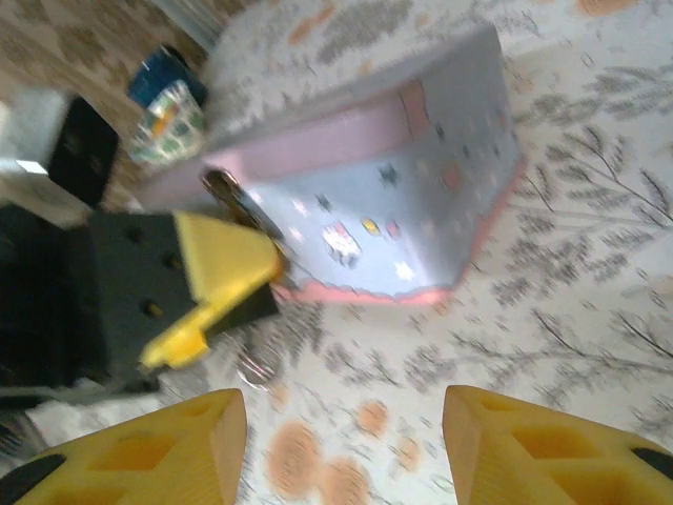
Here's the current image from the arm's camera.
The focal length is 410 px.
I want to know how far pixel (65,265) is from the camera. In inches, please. about 5.9 inches
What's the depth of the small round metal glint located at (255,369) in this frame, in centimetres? about 29.0 centimetres
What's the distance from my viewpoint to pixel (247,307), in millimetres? about 164 millimetres
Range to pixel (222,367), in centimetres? about 31.3 centimetres
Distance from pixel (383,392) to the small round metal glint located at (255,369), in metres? about 0.109 metres
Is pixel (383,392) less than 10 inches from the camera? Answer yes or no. yes
